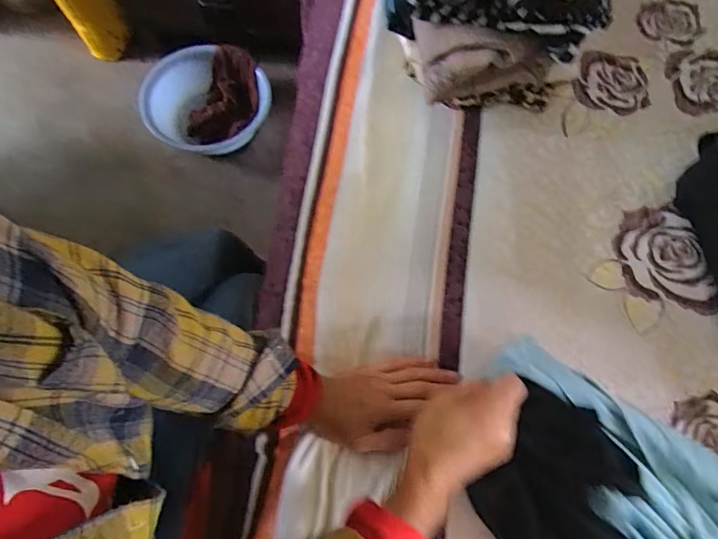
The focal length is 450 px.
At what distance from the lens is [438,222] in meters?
0.540

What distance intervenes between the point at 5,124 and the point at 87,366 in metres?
1.703

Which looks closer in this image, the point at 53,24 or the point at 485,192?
the point at 485,192

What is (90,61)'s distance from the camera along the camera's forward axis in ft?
4.837

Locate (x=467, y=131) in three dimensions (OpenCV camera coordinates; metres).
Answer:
(0.140, -0.177, 0.576)

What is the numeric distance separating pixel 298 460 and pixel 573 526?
10.51 inches

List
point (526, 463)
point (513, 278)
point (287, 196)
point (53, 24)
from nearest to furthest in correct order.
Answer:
point (526, 463), point (513, 278), point (287, 196), point (53, 24)

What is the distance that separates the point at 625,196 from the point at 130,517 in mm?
602

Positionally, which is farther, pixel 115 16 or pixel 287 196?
pixel 115 16

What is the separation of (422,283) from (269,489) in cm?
28.1

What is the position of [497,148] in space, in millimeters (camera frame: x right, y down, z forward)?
(174, -152, 561)

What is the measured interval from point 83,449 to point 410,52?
1.800 ft

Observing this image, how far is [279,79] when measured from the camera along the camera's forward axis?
136.2 centimetres

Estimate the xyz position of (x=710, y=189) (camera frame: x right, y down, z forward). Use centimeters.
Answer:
(41.6, -9.5, 53.0)

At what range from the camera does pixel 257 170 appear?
1.350 metres

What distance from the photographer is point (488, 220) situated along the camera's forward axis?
52.9 cm

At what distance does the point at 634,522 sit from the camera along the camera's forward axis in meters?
0.380

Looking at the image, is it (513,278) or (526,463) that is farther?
(513,278)

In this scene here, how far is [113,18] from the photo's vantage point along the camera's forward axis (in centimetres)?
137.9

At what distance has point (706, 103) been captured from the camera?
2.045 feet

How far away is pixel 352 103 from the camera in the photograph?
623mm

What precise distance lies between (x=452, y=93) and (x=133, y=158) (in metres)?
1.187

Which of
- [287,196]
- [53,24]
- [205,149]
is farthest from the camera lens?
[53,24]
